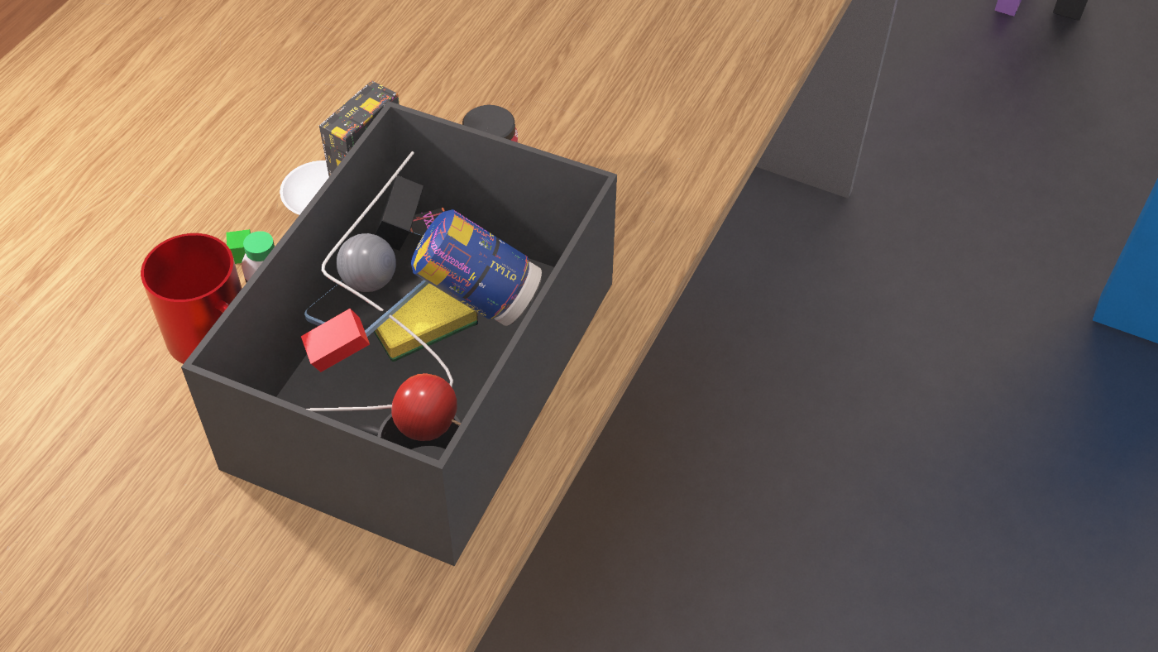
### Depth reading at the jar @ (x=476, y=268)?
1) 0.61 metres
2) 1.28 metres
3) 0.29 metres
2)

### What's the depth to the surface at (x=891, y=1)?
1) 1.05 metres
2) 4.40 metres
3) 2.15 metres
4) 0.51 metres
3)

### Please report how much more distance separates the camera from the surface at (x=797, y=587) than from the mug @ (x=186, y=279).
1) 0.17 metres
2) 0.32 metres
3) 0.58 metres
3)

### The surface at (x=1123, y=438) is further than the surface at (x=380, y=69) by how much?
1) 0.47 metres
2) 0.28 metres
1)

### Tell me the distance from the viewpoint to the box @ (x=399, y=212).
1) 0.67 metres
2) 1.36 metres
2)

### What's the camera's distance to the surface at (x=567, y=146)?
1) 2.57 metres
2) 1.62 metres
2)

